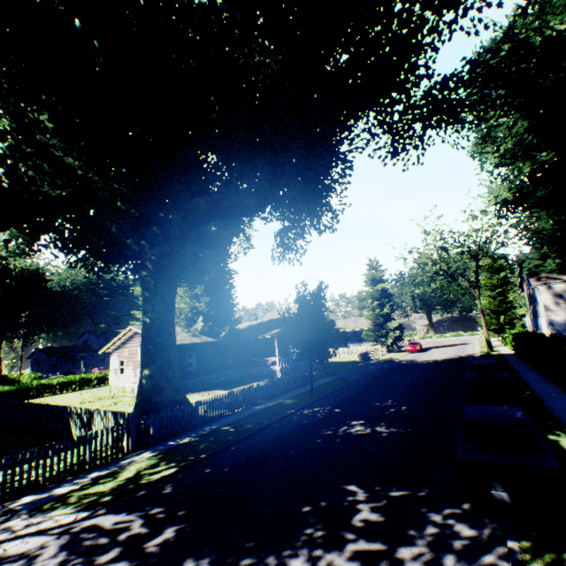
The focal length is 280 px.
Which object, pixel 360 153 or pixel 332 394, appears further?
pixel 360 153

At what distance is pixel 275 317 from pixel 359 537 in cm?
5113

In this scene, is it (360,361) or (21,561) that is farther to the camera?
(360,361)

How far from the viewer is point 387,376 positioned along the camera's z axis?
24016 millimetres

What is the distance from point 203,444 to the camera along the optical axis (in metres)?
11.6

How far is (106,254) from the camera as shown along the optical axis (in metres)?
18.0

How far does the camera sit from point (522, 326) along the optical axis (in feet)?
149

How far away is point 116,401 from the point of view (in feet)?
82.9

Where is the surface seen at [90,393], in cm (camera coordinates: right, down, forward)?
(-2224, 1273, 3272)

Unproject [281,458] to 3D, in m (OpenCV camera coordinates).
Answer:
(-0.05, 6.02, 9.70)

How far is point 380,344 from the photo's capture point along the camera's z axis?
44.4m

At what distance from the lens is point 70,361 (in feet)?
218

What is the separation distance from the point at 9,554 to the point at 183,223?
44.2 ft

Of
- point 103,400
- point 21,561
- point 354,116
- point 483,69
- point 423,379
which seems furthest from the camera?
point 103,400

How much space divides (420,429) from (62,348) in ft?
272

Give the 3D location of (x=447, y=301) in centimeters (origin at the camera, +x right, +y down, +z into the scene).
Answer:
(4380, 484, 7556)

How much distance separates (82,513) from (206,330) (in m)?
24.0

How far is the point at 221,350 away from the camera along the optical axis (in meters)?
30.3

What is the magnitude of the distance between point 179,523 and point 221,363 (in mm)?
24272

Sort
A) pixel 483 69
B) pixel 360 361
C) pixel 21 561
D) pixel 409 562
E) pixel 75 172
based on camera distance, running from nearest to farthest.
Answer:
pixel 409 562
pixel 21 561
pixel 75 172
pixel 483 69
pixel 360 361

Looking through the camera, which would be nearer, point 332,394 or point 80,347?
point 332,394

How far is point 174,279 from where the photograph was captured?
15.9m

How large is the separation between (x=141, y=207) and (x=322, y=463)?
11.1 m
